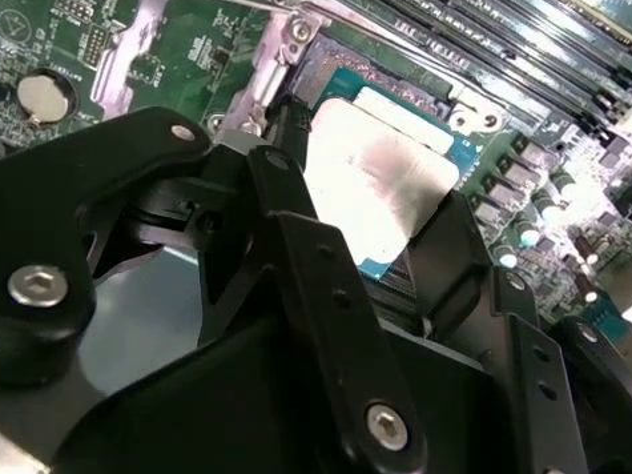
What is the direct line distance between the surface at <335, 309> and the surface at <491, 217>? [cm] Roughly 16.5 cm
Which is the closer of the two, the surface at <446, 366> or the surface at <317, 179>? The surface at <446, 366>
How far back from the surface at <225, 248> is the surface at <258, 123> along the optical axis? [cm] Roughly 9.4 cm
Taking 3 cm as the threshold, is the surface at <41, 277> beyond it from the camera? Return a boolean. True
